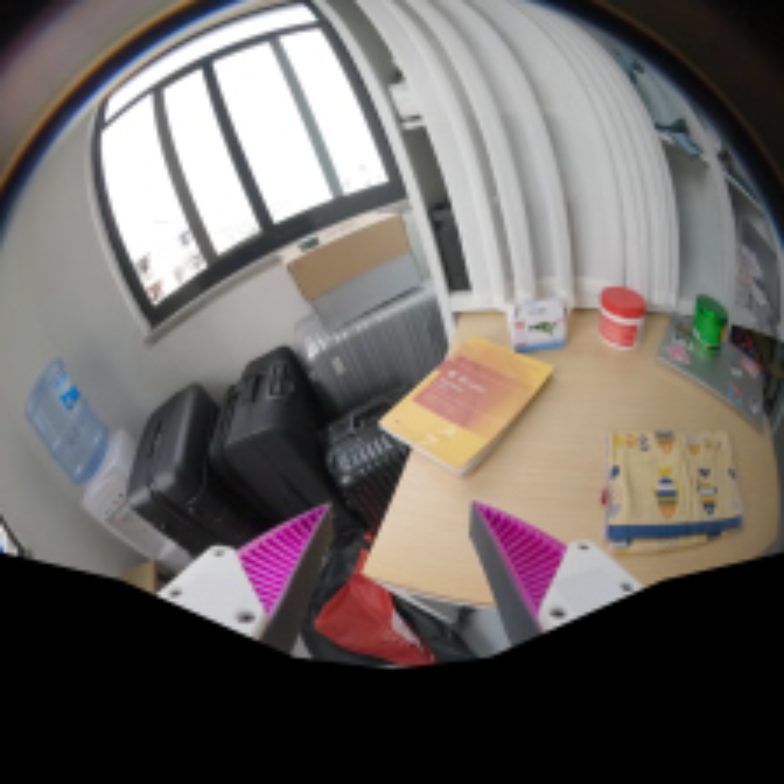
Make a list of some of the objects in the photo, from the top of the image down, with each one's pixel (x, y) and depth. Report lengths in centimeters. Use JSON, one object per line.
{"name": "cardboard box", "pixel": [362, 264], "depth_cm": 75.7}
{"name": "red and white jar", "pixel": [621, 309], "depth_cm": 39.2}
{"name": "white small box", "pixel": [540, 323], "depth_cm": 46.9}
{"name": "silver suitcase", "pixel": [404, 341], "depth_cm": 88.7}
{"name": "yellow book", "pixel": [456, 414], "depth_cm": 41.9}
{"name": "black suitcase", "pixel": [264, 442], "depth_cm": 66.4}
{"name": "black suitcase", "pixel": [365, 460], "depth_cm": 72.5}
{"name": "black suitcase", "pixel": [173, 484], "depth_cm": 56.2}
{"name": "red bag", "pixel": [362, 614], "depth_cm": 77.7}

